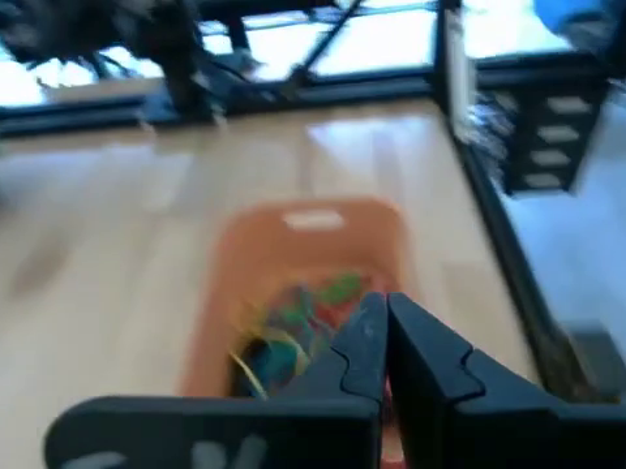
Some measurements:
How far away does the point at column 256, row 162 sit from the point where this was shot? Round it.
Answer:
~0.53 meters.
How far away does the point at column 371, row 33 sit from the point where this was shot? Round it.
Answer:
~0.72 meters.
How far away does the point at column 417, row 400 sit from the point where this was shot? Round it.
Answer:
~0.07 meters.
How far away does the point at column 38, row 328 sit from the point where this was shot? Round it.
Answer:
~0.39 meters.
